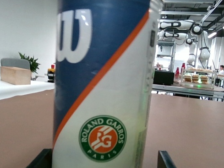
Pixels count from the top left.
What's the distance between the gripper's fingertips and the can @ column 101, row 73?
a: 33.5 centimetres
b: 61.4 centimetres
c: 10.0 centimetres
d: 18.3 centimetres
c
